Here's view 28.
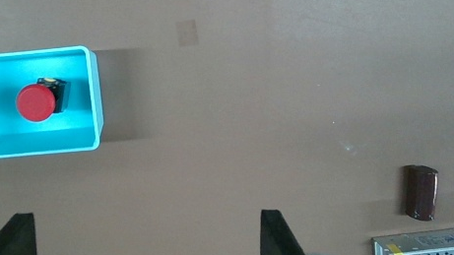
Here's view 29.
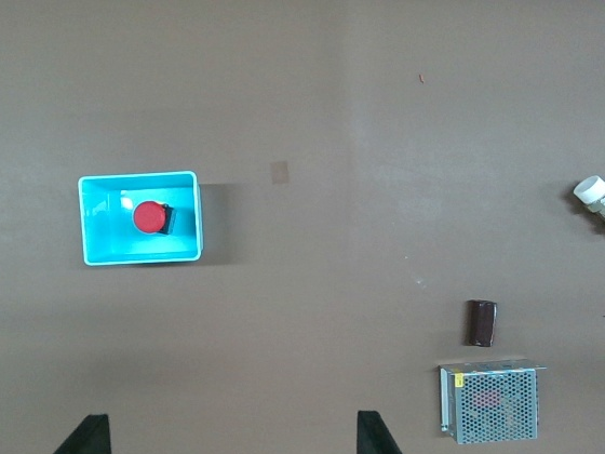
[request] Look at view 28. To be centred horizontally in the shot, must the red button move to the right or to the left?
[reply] right
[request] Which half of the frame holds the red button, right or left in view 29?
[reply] left
